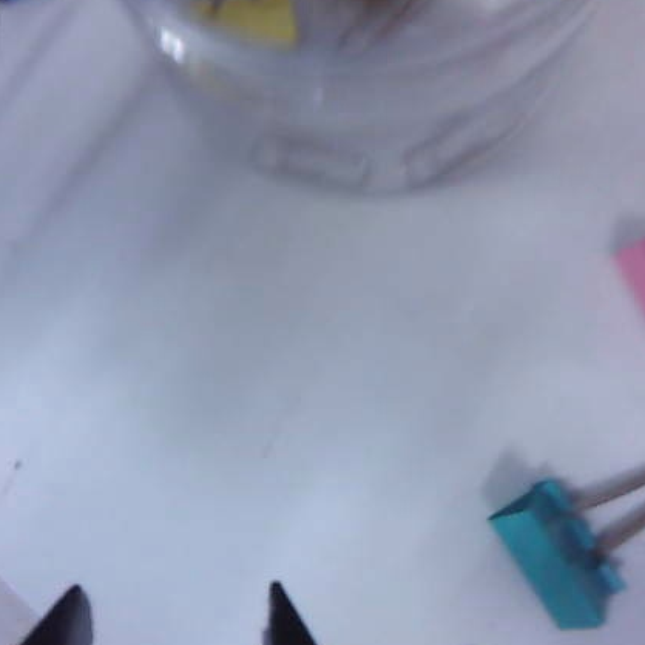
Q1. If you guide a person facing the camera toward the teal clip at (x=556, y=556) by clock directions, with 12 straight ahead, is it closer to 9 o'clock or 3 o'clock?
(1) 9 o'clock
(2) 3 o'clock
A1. 1

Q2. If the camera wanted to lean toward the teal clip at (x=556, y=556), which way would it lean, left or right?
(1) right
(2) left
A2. 1

